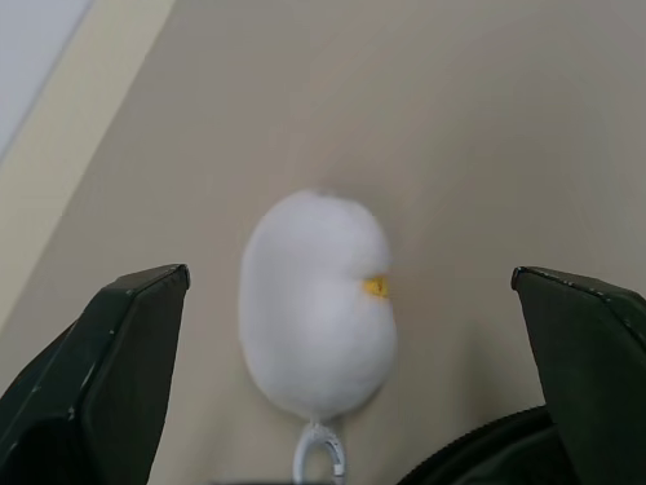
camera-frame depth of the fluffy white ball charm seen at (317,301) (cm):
16
